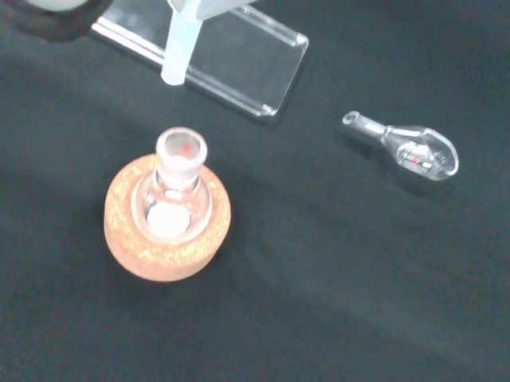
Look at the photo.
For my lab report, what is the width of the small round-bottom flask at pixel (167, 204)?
About 8 centimetres.

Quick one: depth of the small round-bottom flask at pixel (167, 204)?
About 30 centimetres.

